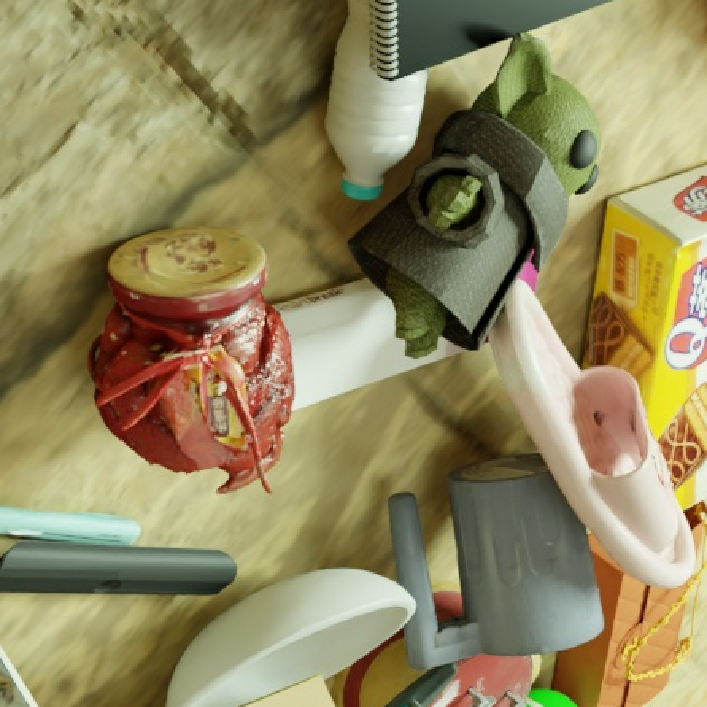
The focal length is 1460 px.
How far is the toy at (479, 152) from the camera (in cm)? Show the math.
Opposite edges: (584, 97), (395, 331)
Real span: about 14.8 cm
Span in pixels = sqrt((584 - 395)^2 + (331 - 97)^2) = 301 px
Distance = focal length * real span / span in pixels = 1460 * 14.8 / 301 = 71.8 cm
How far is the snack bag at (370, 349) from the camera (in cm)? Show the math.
Opposite edges: (292, 409), (465, 349)
Real span: about 9.8 cm
Span in pixels = sqrt((465 - 292)^2 + (409 - 349)^2) = 183 px
Distance = focal length * real span / span in pixels = 1460 * 9.8 / 183 = 78.2 cm
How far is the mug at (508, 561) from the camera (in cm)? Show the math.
Opposite edges: (489, 460), (515, 656)
Real span: about 11.8 cm
Span in pixels = sqrt((515 - 489)^2 + (656 - 460)^2) = 198 px
Distance = focal length * real span / span in pixels = 1460 * 11.8 / 198 = 87.0 cm
